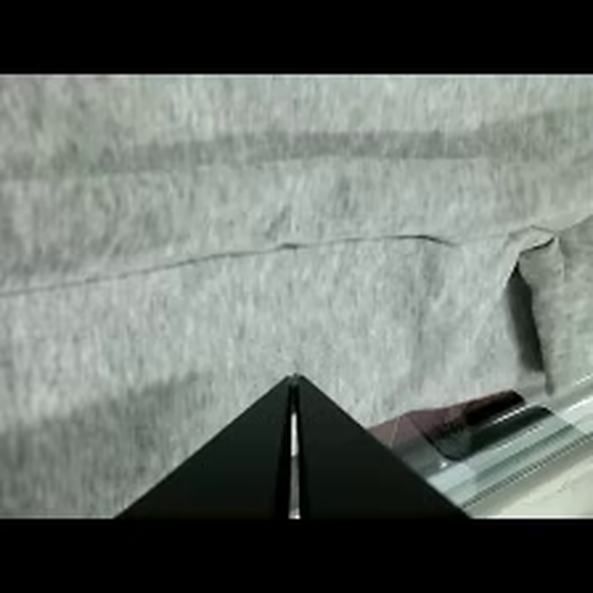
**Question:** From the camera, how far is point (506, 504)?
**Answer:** Roughly 0.390 metres.

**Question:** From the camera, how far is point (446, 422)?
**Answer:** Roughly 0.340 metres.

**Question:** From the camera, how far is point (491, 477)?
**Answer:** Roughly 0.385 metres.

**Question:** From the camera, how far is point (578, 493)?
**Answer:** Roughly 0.432 metres.

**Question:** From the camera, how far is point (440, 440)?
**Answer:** Roughly 0.344 metres.

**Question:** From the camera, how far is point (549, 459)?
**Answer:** Roughly 0.415 metres.

